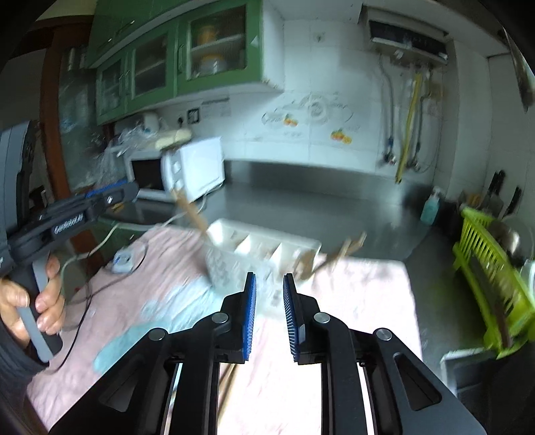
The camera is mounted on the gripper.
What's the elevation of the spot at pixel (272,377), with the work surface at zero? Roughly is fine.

It's 0 millimeters up.

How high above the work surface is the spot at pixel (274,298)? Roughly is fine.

Its height is 66 millimeters.

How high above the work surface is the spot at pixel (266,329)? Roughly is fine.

Its height is 0 millimeters.

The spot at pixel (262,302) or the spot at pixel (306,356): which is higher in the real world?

The spot at pixel (306,356) is higher.

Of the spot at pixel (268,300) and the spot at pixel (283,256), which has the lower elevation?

It's the spot at pixel (268,300).

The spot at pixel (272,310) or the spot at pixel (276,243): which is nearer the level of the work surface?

The spot at pixel (272,310) is lower.

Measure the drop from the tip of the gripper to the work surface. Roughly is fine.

The drop is 229 millimeters.

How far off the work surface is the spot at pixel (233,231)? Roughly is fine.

Its height is 133 millimeters.

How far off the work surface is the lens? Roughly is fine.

It's 324 millimeters up.

